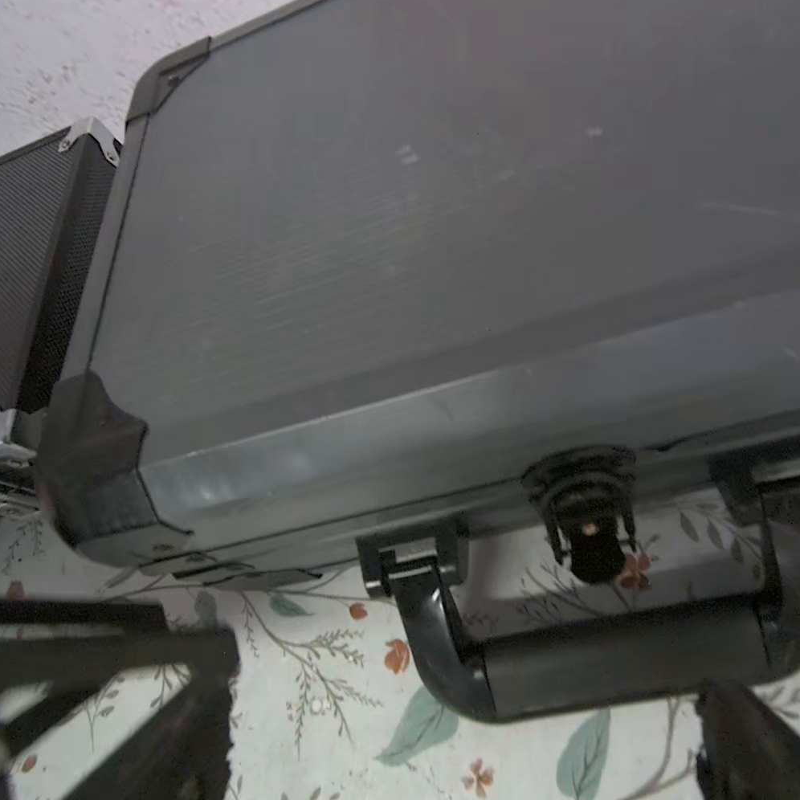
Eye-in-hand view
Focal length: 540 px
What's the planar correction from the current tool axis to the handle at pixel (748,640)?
8.6cm to the right / 4.6cm down

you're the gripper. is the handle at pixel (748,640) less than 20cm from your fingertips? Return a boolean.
True

